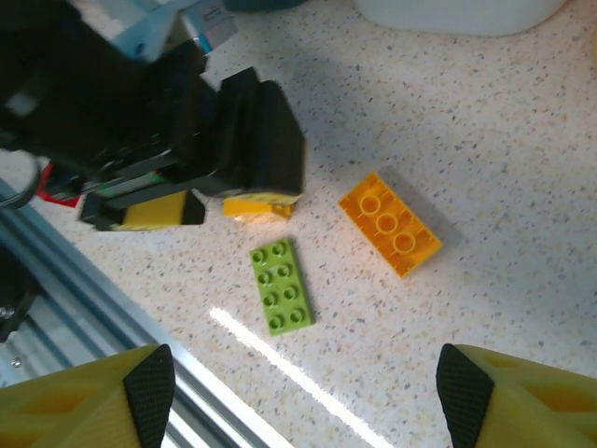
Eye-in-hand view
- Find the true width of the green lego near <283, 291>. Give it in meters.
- 0.032 meters
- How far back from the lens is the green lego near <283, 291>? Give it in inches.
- 9.9 inches
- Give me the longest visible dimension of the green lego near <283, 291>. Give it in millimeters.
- 61 millimeters
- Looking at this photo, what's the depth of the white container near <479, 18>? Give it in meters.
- 0.221 meters
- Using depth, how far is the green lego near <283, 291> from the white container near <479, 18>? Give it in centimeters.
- 21.3 centimeters
